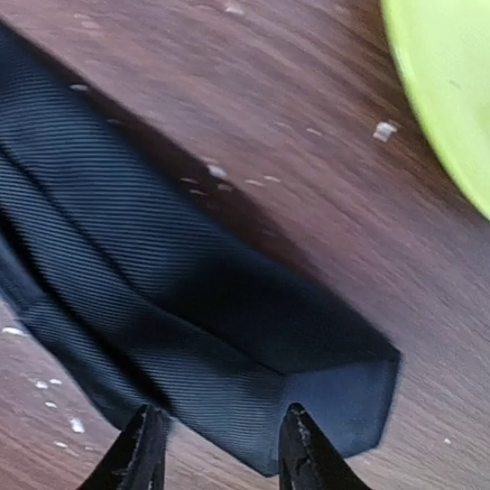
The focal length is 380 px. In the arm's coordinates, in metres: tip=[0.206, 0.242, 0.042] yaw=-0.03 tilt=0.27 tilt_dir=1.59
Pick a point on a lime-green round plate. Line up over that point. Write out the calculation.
Lime-green round plate: pixel (475, 19)
Where the gripper would land: (221, 365)
Offset right in the image ≈ 0.094 m
Offset up in the image ≈ 0.122 m
Image right, in the arm's axes = (cos(yaw), sin(yaw)) = (cos(-0.03), sin(-0.03)) = (1.000, -0.030)
Image up, in the arm's axes = (-sin(yaw), cos(yaw)) = (0.030, 1.000)
Move = offset right · image right + offset up · image up = 0.094 · (1.000, -0.030) + 0.122 · (0.030, 1.000) = (0.098, 0.119) m
New position = tip + move = (0.206, 0.242) + (0.098, 0.119) = (0.304, 0.361) m
Length of the move = √(0.098² + 0.119²) = 0.154 m
Lined up before moving (within 0.02 m)? 0.154 ≥ 0.02, so no
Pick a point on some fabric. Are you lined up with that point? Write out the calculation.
Fabric: pixel (165, 315)
Where the gripper would land: (221, 365)
Offset right in the image ≈ -0.018 m
Offset up in the image ≈ 0.019 m
Image right, in the arm's axes = (cos(yaw), sin(yaw)) = (cos(-0.03), sin(-0.03)) = (1.000, -0.030)
Image up, in the arm's axes = (-sin(yaw), cos(yaw)) = (0.030, 1.000)
Move = offset right · image right + offset up · image up = -0.018 · (1.000, -0.030) + 0.019 · (0.030, 1.000) = (-0.017, 0.020) m
New position = tip + move = (0.206, 0.242) + (-0.017, 0.020) = (0.189, 0.262) m
Length of the move = √((-0.017)² + 0.020²) = 0.026 m
Lined up (within 0.02 m)? 0.026 ≥ 0.02, so no
